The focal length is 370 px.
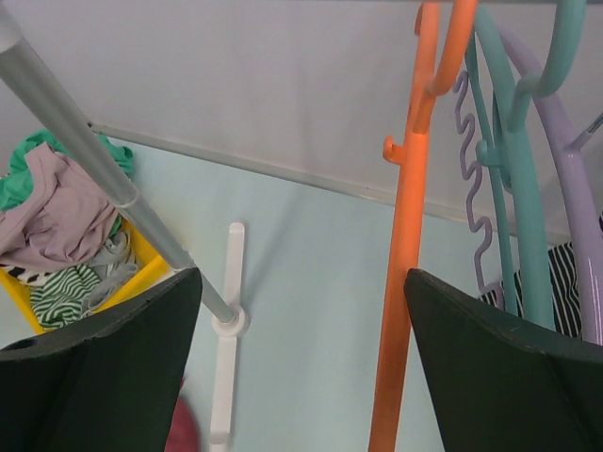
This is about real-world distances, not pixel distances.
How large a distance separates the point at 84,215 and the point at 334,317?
1.523ft

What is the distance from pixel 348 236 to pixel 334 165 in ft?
0.47

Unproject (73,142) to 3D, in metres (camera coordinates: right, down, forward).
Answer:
(-0.144, -0.053, 0.226)

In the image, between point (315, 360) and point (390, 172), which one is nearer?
point (315, 360)

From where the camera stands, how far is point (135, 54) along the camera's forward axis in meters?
0.64

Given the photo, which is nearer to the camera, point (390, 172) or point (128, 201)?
point (128, 201)

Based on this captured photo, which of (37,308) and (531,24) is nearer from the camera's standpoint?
(531,24)

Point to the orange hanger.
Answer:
(398, 284)

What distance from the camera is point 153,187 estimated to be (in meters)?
0.78

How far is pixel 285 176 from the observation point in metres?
0.77

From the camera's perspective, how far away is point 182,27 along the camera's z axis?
557 millimetres

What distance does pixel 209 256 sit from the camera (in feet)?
2.25

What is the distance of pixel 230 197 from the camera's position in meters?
0.75

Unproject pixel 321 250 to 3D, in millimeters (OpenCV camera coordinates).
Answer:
(29, 41, 672)

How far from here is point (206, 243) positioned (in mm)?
699

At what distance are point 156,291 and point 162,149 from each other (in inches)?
31.79

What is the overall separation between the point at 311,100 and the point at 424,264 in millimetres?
339

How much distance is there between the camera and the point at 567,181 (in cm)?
16.1
